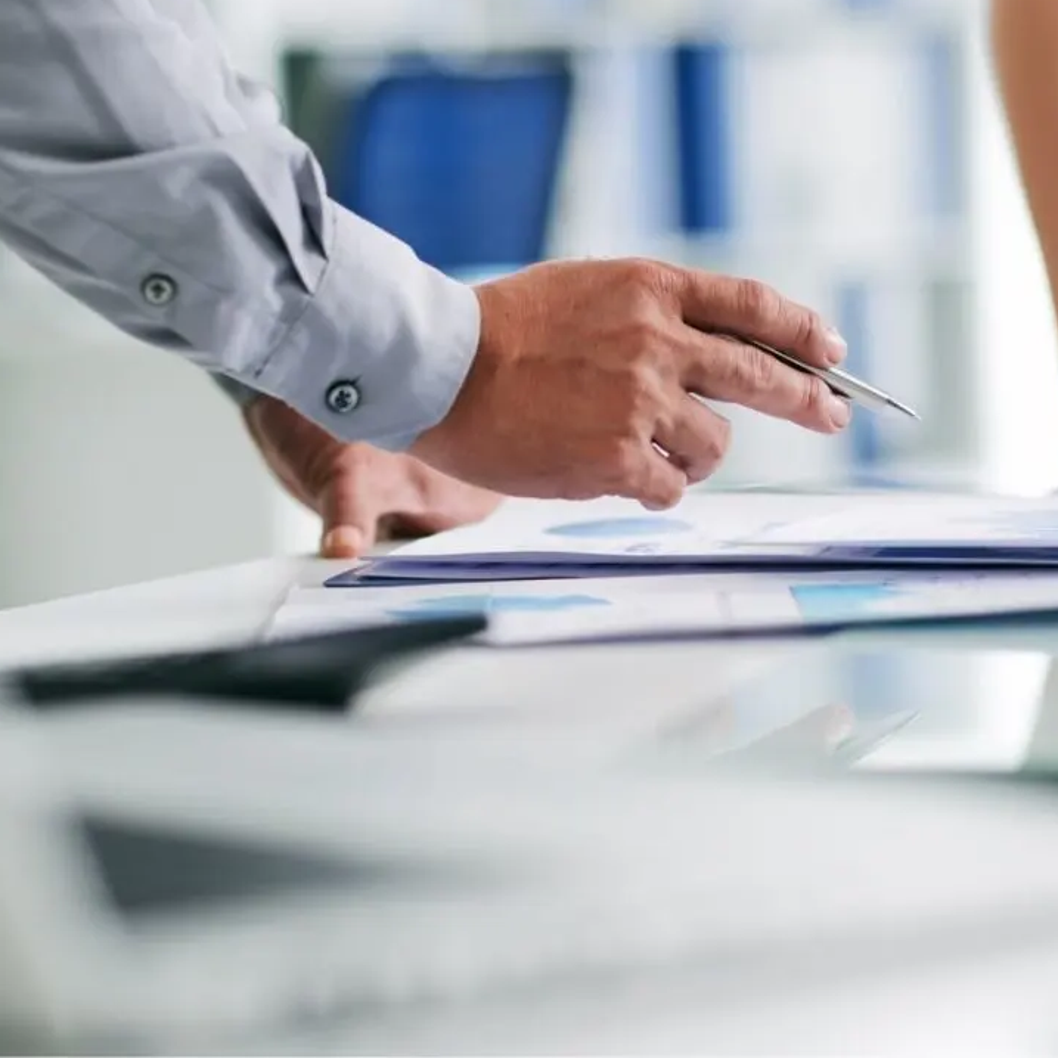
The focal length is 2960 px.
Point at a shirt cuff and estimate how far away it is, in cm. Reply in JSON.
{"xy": [375, 343], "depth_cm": 125.7}
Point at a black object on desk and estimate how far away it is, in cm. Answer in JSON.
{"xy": [245, 669], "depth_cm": 94.5}
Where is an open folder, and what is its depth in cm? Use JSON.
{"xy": [886, 534], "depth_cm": 123.2}
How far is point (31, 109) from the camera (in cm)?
120.6
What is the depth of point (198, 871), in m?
0.744
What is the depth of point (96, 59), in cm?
121.0
